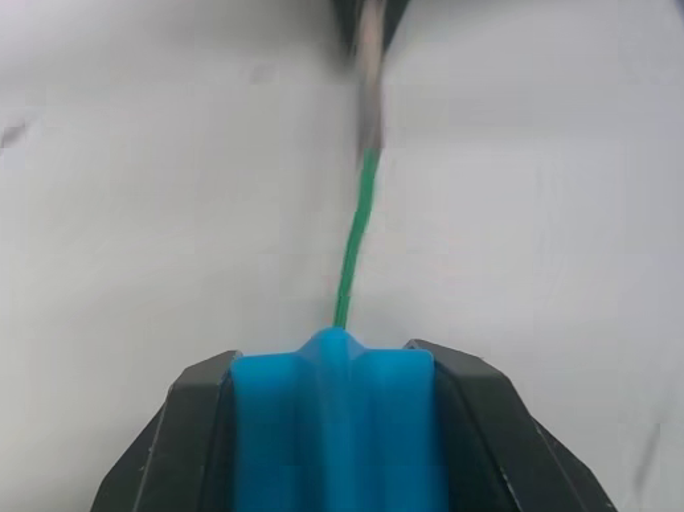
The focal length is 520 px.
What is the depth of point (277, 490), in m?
0.08
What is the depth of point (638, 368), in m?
0.10
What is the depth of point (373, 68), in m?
0.12
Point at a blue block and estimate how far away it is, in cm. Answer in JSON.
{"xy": [339, 459], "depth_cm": 7.1}
